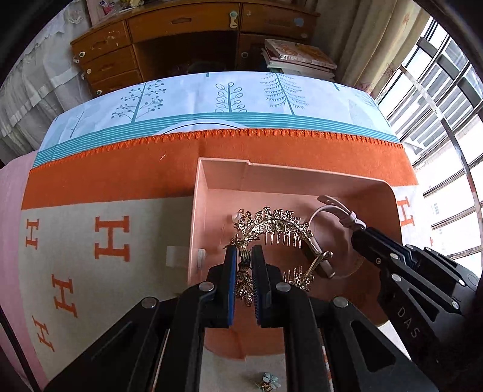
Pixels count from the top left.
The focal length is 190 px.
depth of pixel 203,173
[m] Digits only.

0.134

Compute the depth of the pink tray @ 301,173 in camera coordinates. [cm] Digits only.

13.3

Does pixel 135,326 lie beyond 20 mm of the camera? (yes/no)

Yes.

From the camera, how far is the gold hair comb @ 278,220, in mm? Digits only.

136

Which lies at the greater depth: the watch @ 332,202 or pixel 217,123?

pixel 217,123

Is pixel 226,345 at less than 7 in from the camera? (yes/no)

Yes.

